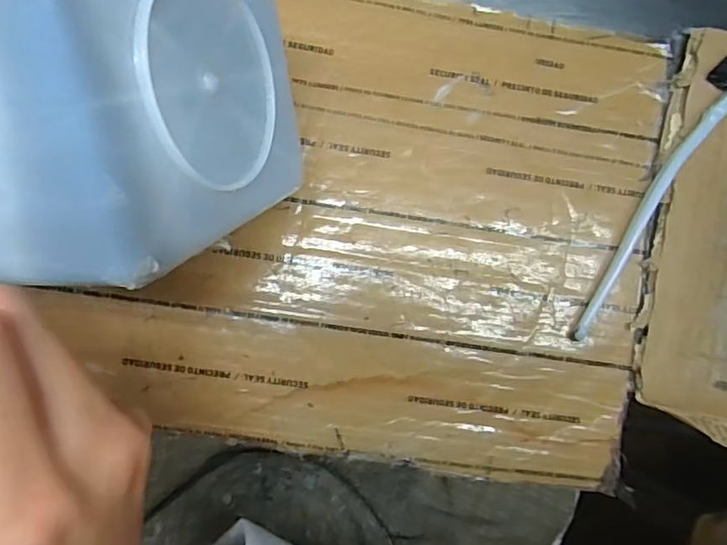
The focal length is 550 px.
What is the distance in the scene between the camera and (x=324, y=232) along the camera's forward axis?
275 mm

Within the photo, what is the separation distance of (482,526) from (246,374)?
0.214 m

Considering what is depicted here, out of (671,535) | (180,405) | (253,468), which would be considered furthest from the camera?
(671,535)

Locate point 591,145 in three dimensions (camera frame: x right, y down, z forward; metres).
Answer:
(0.119, -0.066, 0.283)

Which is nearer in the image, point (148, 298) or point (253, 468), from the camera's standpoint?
point (148, 298)

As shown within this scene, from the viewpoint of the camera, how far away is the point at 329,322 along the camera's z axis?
27.2 cm

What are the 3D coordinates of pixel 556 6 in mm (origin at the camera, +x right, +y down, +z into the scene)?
(102, -141, 289)

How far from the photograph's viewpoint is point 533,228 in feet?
0.919

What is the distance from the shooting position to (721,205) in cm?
28.2

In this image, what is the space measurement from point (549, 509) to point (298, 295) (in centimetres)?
25.6

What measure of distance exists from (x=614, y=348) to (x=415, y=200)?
12.8cm

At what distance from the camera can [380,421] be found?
0.273 meters

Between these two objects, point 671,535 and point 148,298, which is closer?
point 148,298

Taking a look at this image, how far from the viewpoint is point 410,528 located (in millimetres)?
389

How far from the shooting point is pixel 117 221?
0.451ft

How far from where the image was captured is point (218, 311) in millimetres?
269

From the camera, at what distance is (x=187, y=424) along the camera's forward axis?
26.7 cm

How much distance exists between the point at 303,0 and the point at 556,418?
250mm

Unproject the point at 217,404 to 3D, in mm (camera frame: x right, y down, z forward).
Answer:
(-71, 65, 268)

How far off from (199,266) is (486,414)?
0.528 feet

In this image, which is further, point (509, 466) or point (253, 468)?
point (253, 468)

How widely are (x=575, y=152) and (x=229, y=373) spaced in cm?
20.9

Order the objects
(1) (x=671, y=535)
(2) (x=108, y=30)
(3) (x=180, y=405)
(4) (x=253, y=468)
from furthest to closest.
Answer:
(1) (x=671, y=535) → (4) (x=253, y=468) → (3) (x=180, y=405) → (2) (x=108, y=30)
